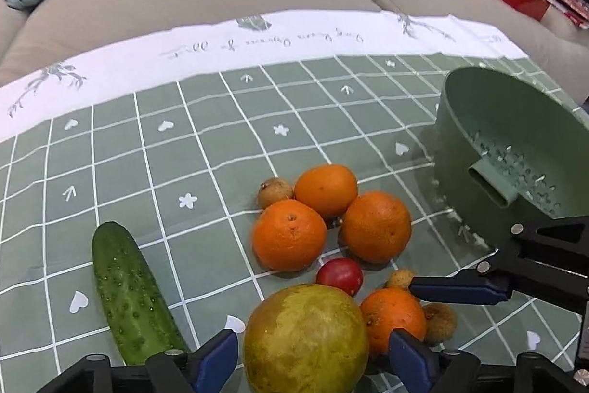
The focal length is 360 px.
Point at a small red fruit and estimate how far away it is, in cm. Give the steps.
Location: (340, 276)
Opposite edges: (321, 266), (363, 282)
Span in the image = √((363 − 321)² + (282 − 266)²) = 45 px
Physical span ≈ 2.8 cm
Distance from the camera = focal length × physical span / span in the image = 360 × 2.8 / 45 = 22.4 cm
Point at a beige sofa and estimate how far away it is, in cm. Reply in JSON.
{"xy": [215, 1], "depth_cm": 45.6}
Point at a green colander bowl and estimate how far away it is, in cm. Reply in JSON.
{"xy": [567, 121], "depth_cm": 28.2}
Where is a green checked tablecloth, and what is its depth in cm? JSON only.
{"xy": [71, 227], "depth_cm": 22.5}
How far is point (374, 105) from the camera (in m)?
0.346
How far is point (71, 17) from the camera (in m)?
0.421
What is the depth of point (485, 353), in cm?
22.1
